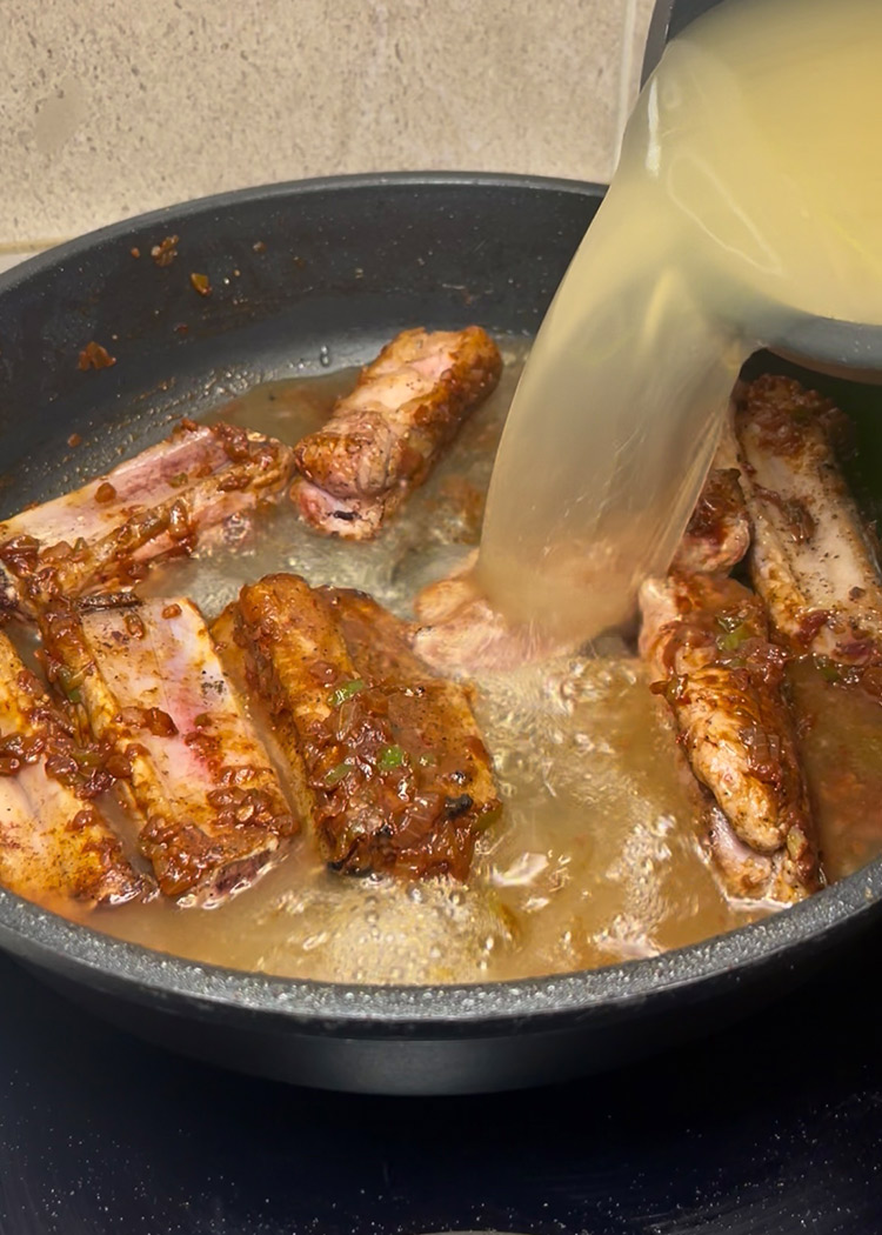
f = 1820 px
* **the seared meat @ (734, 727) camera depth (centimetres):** 42
